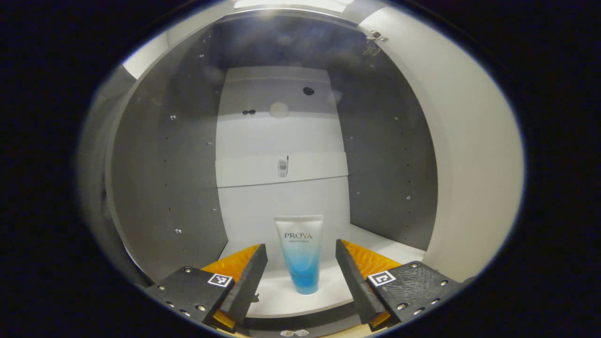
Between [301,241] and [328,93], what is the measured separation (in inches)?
20.34

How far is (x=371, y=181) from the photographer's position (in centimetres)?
32.0

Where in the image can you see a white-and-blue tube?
[300, 255]

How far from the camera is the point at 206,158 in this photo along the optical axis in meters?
0.288

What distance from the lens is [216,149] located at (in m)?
0.354

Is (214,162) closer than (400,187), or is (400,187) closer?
(400,187)

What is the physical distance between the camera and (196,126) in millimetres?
232

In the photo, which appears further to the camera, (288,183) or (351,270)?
(288,183)

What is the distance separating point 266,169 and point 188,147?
0.690 ft

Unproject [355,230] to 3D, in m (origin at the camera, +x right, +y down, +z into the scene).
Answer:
(0.157, 0.189, 0.363)

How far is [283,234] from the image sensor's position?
14.7cm

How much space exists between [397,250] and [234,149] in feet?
1.513

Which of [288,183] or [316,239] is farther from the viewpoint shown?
[288,183]

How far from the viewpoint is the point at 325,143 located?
0.427m

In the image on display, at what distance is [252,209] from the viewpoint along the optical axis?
360mm

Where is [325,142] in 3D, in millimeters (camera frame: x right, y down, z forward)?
(78, -92, 427)

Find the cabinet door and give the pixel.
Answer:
(469, 155)

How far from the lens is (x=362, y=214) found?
0.353 metres

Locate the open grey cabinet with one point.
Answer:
[164, 178]

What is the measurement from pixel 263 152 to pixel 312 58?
412 millimetres
